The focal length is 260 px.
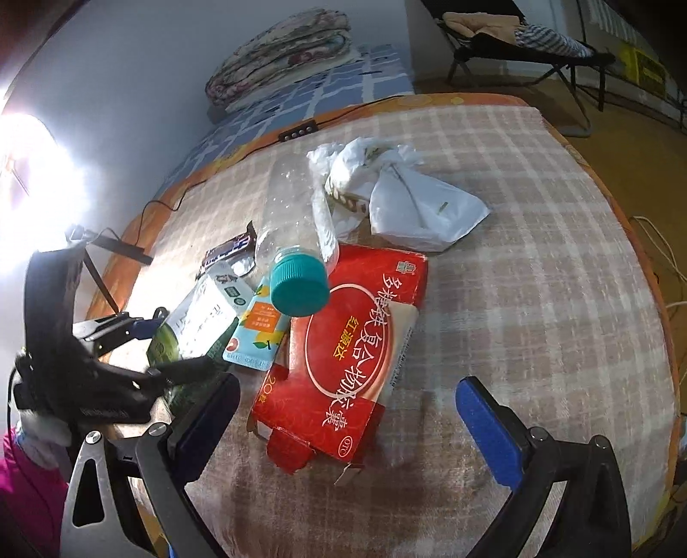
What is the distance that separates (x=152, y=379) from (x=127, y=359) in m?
0.234

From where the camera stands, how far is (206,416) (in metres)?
0.075

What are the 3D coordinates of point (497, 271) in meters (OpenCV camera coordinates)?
(0.105, -0.019, 0.162)

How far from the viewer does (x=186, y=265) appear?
30.3 centimetres

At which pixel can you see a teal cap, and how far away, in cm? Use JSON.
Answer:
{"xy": [299, 283], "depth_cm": 13.0}

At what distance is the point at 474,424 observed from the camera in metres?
0.086

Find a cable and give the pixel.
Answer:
(176,208)

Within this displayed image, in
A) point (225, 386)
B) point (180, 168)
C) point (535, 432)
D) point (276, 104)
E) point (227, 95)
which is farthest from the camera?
point (227, 95)

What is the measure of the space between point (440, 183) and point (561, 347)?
0.151 metres

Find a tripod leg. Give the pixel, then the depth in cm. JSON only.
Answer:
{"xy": [120, 249], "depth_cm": 32.7}

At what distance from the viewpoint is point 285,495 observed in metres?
0.136

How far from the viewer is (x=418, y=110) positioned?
11.33 inches

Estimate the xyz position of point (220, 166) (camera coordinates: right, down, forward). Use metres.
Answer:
(-0.265, -0.283, 0.469)

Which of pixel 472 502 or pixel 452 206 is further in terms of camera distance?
pixel 452 206

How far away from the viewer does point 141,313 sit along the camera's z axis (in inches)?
11.95

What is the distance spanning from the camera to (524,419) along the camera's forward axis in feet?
0.371

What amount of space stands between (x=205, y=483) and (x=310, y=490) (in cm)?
9.9

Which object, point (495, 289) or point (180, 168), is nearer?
point (495, 289)

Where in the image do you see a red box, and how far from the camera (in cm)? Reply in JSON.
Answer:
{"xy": [344, 344], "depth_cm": 15.3}

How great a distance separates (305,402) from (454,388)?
0.086 meters

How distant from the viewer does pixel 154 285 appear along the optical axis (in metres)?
0.321
